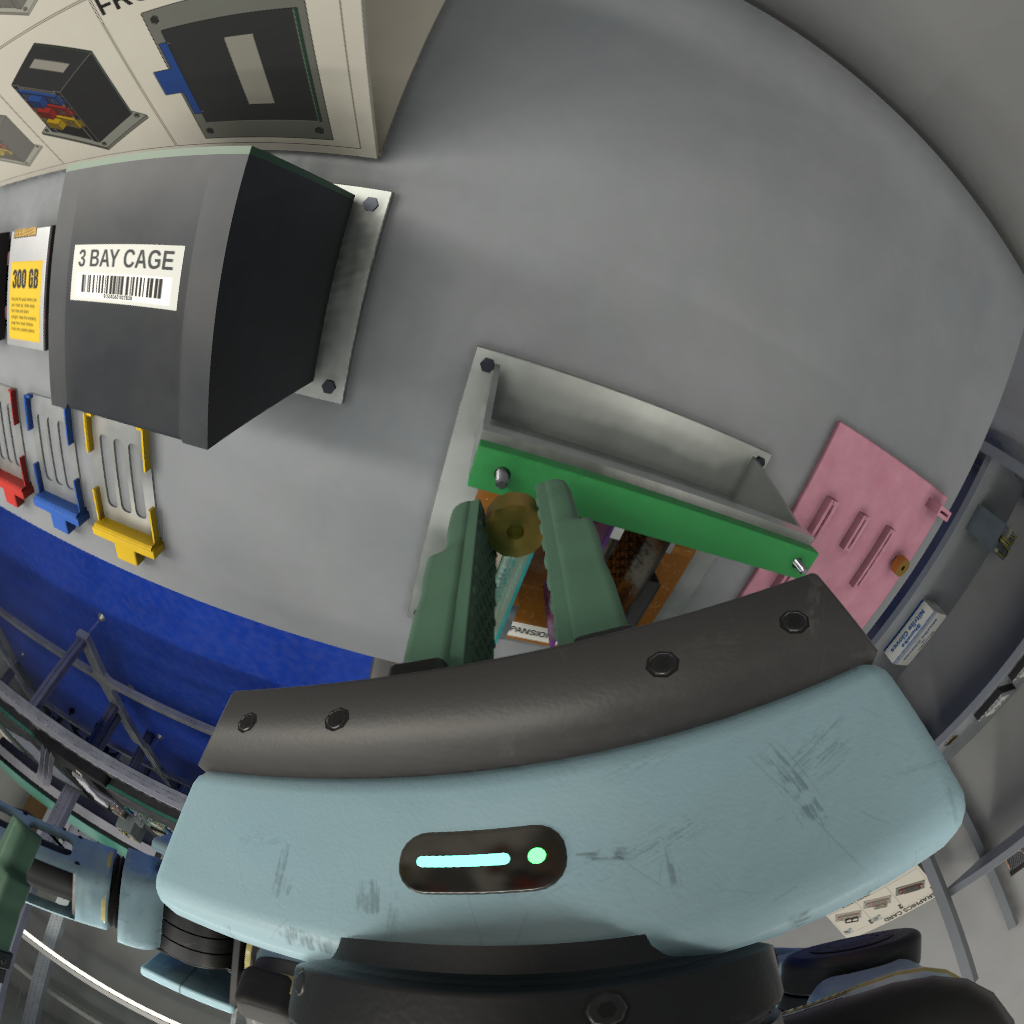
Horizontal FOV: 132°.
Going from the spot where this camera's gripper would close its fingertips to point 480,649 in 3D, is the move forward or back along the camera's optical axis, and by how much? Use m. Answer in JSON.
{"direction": "back", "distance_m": 0.055}

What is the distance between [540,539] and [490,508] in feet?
0.06

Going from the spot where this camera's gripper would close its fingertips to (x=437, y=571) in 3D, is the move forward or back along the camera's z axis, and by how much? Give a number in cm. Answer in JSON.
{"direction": "back", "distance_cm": 3.7}

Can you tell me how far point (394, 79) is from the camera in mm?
156

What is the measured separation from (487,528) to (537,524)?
0.052ft

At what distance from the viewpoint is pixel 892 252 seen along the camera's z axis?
0.639 feet

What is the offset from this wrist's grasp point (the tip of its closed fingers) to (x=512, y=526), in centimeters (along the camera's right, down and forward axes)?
(-0.1, 0.4, -0.3)

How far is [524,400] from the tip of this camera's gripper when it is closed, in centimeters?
12.0

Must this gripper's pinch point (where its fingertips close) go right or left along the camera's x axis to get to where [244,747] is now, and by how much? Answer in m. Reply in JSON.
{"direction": "left", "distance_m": 0.047}

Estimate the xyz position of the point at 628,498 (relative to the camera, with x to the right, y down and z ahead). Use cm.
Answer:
(4.8, -0.6, 17.8)

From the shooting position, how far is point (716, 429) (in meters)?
0.26

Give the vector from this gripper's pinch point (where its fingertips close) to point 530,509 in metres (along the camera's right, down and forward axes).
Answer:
(0.005, -0.002, -0.015)

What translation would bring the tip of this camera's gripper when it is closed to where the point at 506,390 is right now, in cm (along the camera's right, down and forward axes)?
(-0.4, -7.1, 9.7)

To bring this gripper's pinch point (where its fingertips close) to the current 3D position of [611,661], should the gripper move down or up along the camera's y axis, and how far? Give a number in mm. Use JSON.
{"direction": "down", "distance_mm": 20}

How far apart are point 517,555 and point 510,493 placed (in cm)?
2.1

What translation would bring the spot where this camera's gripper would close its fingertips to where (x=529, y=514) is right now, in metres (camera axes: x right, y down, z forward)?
(0.004, 0.000, -0.014)

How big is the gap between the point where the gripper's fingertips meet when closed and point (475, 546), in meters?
0.03

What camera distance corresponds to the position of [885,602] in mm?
355

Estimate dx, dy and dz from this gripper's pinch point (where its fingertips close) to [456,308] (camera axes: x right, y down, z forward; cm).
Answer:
(-3.2, -11.5, 7.7)

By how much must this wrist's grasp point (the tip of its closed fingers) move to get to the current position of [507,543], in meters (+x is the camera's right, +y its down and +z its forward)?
(-0.003, 0.009, -0.009)
